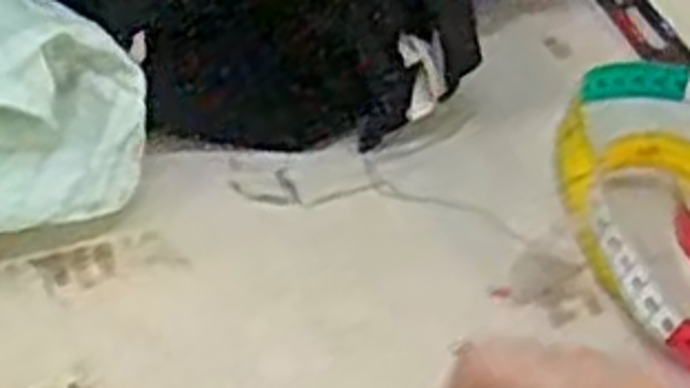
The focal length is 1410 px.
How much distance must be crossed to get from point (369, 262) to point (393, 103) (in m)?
0.072

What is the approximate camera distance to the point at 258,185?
0.573 meters

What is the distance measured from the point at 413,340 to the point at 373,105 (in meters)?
0.113

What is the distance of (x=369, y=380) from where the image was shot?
50.4cm

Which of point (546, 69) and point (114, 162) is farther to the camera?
point (546, 69)

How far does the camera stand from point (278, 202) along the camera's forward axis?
1.863 feet

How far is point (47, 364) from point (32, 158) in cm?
7.6

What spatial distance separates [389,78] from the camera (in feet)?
1.904

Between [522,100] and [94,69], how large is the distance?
0.690 feet

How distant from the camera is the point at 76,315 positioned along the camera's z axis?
51.4cm

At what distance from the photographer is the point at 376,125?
587mm

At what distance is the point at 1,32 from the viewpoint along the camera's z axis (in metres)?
0.496

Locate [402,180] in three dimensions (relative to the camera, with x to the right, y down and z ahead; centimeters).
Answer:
(2.4, -0.6, 58.6)

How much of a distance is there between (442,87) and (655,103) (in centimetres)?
11.4

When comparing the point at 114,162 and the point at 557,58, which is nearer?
the point at 114,162

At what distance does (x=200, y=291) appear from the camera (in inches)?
20.95

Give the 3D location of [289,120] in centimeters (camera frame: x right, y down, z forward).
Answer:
(-2.4, -3.1, 59.6)

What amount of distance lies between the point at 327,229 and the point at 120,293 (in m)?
0.088

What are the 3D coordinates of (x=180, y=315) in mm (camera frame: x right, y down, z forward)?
(-61, 45, 522)

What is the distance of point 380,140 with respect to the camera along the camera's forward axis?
594mm
